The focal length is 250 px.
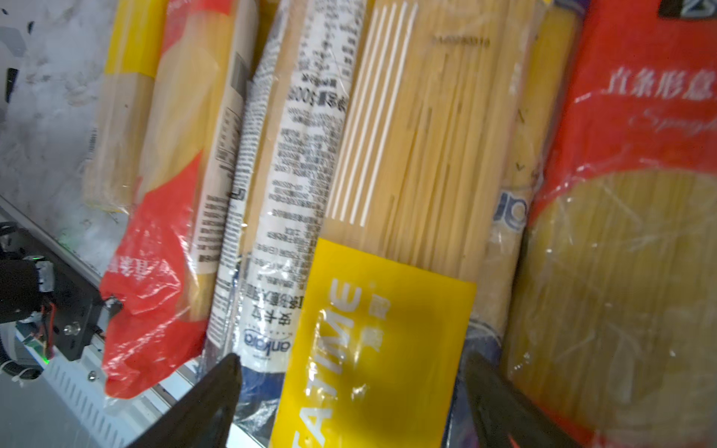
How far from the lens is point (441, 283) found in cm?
11.1

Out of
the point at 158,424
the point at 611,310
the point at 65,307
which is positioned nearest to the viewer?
the point at 158,424

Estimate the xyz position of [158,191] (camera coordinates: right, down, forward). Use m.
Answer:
(-0.118, -0.017, 0.153)

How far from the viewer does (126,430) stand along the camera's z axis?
24.0cm

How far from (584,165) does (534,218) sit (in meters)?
0.032

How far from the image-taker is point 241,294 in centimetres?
15.1

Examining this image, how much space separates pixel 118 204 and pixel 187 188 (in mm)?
157

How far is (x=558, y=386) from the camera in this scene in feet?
0.383

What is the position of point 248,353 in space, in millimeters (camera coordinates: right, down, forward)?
(-60, 71, 145)

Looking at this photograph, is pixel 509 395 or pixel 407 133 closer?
pixel 509 395

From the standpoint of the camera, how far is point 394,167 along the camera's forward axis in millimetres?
122

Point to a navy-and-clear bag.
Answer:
(286, 195)

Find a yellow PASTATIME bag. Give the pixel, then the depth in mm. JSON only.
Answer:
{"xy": [387, 310], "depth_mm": 113}

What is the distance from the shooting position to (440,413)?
10.7 cm

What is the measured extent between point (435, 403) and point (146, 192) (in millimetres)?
194

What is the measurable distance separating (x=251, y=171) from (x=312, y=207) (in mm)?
45

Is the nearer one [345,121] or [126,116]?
[345,121]

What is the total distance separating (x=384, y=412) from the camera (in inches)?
4.28

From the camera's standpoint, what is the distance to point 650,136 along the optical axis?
0.379 ft
